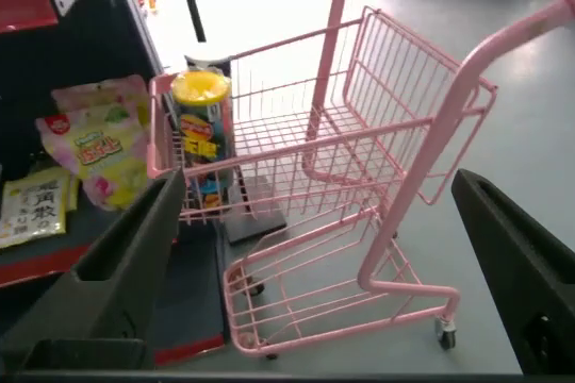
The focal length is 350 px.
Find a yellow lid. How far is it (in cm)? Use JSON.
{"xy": [200, 86], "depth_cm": 41.2}
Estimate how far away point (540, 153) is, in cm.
151.9
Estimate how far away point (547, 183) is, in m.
1.399
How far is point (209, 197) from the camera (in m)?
0.512
